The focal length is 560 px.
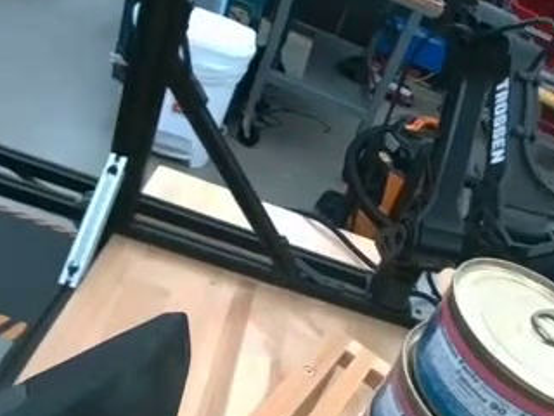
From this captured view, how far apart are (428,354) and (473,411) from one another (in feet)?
0.092

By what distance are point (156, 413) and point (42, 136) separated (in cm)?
249.0

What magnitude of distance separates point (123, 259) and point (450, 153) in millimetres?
399

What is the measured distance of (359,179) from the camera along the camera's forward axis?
228.8 centimetres

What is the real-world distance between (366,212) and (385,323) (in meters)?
1.501

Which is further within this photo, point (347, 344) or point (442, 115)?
point (442, 115)

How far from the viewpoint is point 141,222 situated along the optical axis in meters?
0.708

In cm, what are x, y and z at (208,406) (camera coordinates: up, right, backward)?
(-18.9, -6.4, -53.6)

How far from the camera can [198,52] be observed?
2.188 metres

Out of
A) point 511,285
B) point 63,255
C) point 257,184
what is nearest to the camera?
point 511,285

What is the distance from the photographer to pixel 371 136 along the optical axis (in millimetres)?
2376

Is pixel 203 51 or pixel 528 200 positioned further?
pixel 203 51

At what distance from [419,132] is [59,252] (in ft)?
6.298

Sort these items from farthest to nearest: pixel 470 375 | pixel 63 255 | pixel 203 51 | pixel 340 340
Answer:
pixel 203 51 → pixel 63 255 → pixel 340 340 → pixel 470 375

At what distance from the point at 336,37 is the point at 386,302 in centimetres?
293.4

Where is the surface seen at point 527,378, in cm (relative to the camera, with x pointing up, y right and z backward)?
(-6.0, 8.9, -18.7)

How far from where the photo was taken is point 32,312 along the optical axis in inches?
23.07

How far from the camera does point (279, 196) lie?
2616 millimetres

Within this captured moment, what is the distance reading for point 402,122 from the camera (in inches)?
93.66

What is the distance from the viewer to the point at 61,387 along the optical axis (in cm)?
7.5

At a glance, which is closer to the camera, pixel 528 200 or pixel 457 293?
pixel 457 293

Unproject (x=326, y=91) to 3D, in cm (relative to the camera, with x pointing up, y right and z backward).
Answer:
(64.8, 28.6, -317.0)

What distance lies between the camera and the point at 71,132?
2.479 metres
